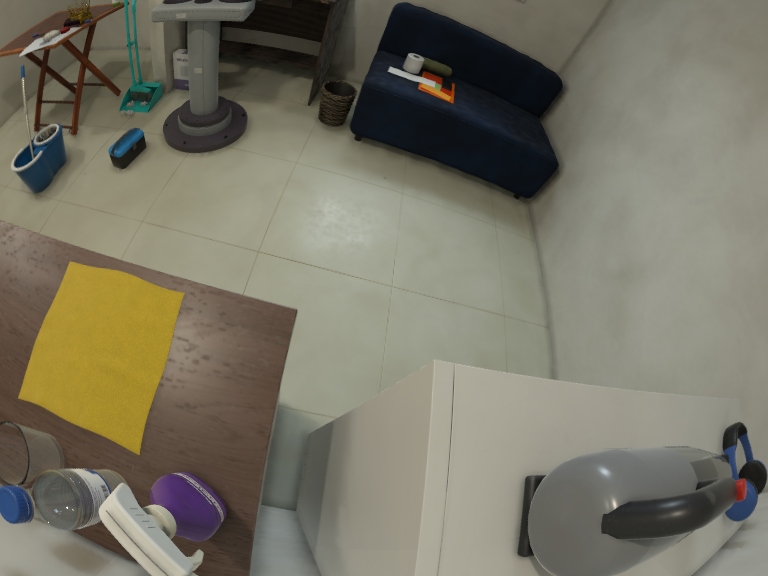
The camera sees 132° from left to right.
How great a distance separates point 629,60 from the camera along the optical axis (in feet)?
4.17

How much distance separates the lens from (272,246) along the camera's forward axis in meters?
1.45

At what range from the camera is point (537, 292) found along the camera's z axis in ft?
6.05

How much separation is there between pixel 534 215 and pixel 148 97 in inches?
111.00

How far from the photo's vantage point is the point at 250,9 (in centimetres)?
109.0

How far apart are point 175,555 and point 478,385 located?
262mm

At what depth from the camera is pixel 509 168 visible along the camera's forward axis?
1.95 meters

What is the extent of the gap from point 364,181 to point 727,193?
180.1 cm

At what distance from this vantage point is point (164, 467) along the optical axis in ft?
1.04

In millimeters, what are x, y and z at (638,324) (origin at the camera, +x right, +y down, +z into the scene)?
(1099, 158, 1142)

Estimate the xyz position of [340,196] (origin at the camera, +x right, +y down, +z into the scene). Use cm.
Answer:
(-23.0, -48.4, 171.0)

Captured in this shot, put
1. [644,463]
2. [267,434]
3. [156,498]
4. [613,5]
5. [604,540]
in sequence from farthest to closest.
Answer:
[613,5]
[267,434]
[156,498]
[644,463]
[604,540]

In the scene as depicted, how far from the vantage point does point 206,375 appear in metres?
0.39

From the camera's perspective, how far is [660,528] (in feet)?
0.33

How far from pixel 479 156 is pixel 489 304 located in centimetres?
93.5

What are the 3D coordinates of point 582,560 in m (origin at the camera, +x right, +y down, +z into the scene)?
(0.121, 0.166, 0.129)

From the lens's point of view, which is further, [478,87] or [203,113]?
[478,87]

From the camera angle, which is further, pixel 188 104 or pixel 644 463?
pixel 188 104

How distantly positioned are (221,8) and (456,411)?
5.642 feet

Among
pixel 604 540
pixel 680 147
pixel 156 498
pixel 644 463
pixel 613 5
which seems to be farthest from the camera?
pixel 613 5

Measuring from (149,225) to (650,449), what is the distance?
69.81 inches

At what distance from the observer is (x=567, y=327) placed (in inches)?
62.83

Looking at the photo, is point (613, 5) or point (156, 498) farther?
point (613, 5)
